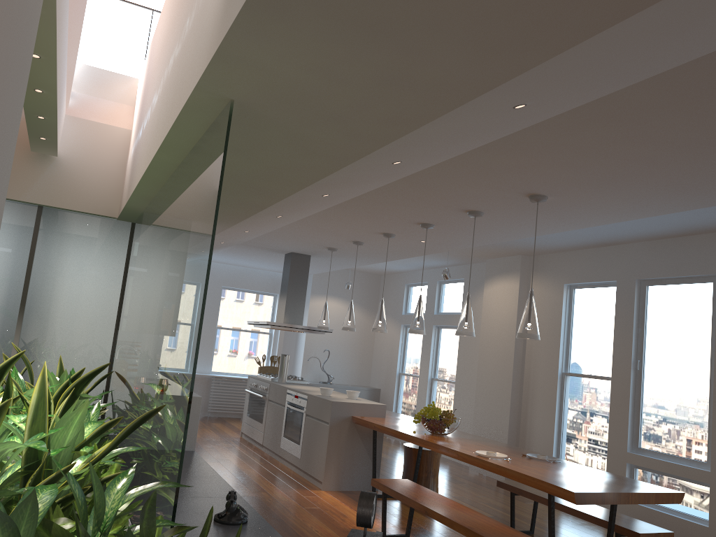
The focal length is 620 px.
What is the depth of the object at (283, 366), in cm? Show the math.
Opposite edges: (285, 353), (282, 383)
Real size ~ 36.7 cm
Size in pixels = sqrt((285 - 282)**2 + (383 - 353)**2) = 30 px
Distance = focal length * real size / size in pixels = 620 * 36.7 / 30 = 758.5 cm
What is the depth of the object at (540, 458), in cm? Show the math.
Opposite edges: (525, 454), (559, 461)
Real size ~ 25.3 cm
Size in pixels = sqrt((559 - 525)**2 + (461 - 454)**2) = 35 px
Distance = focal length * real size / size in pixels = 620 * 25.3 / 35 = 448.2 cm
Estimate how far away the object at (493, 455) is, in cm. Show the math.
Opposite edges: (474, 451), (508, 457)
Real size ~ 23.8 cm
Size in pixels = sqrt((508 - 474)**2 + (457 - 451)**2) = 35 px
Distance = focal length * real size / size in pixels = 620 * 23.8 / 35 = 421.6 cm
